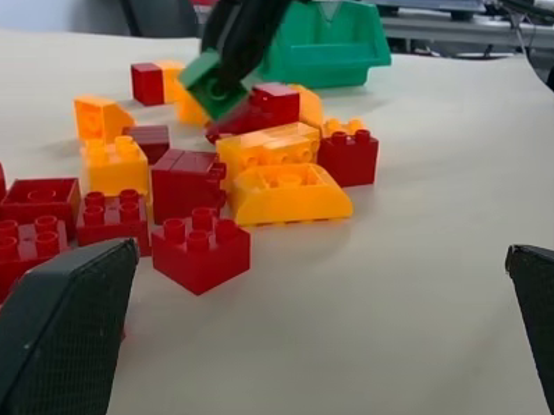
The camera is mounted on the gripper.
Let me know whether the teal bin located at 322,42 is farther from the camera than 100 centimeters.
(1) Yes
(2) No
2
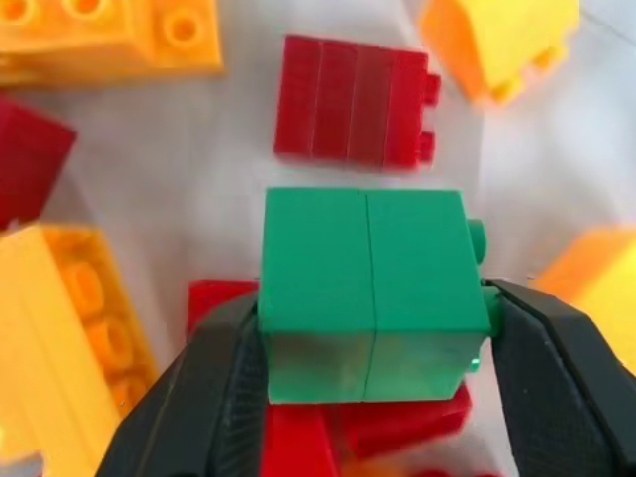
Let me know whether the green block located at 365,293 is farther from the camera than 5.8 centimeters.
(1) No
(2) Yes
2
